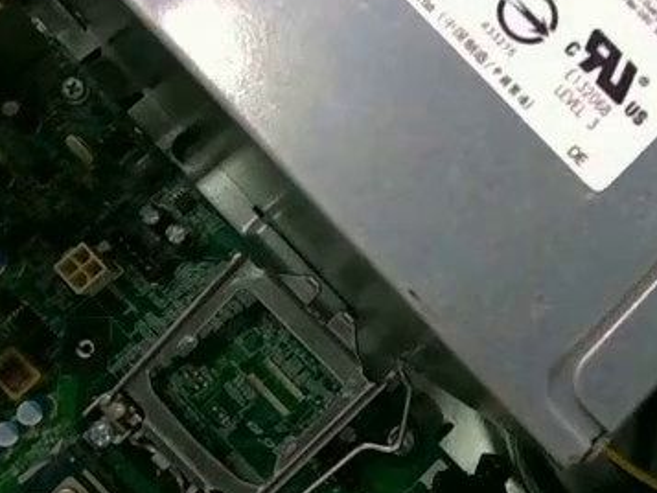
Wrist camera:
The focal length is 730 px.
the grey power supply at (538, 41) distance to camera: 2.6 in
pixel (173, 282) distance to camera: 8.1 in
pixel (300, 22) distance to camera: 2.6 in
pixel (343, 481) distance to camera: 7.9 in
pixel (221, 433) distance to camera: 8.0 in
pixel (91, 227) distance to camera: 8.1 in
